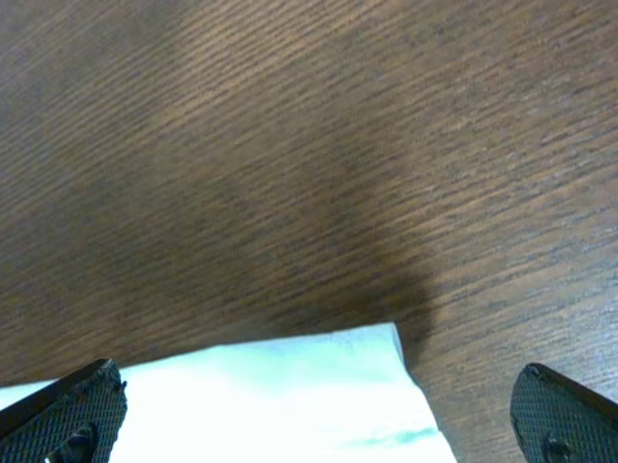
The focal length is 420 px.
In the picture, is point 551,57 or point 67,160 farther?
point 67,160

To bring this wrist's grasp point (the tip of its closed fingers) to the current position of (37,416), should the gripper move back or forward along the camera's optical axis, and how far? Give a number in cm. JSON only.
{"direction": "back", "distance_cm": 2.7}

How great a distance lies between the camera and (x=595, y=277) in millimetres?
116

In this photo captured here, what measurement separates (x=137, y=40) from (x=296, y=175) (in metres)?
0.079

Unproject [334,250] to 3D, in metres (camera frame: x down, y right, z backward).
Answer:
(0.006, 0.008, -0.135)

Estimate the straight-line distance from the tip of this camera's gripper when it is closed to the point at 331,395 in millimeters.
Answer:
46

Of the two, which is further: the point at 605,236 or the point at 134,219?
the point at 134,219

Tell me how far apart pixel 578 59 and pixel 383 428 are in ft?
0.409

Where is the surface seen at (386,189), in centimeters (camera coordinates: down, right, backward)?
(-1.3, 2.4, -13.0)

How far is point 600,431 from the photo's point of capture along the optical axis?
2.62 inches

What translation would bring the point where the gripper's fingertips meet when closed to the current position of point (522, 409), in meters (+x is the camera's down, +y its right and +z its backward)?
(0.005, 0.045, 0.004)

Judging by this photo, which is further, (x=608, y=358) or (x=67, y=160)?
(x=67, y=160)

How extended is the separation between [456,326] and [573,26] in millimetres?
93

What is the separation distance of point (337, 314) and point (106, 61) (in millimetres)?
125

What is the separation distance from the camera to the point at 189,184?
147 millimetres

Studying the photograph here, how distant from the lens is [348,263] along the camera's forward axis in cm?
13.4

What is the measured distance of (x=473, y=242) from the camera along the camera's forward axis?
124mm

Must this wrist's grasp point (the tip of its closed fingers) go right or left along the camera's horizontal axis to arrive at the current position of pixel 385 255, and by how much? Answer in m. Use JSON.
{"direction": "right", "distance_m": 0.022}

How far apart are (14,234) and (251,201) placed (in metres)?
0.102

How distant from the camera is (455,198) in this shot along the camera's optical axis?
0.410 ft

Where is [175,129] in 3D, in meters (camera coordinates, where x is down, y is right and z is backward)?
(-0.036, -0.047, -0.148)

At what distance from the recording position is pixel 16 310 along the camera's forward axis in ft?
0.555

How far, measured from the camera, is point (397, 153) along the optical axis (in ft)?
0.423

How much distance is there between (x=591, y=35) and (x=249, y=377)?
0.148m

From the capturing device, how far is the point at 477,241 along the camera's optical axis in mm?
124
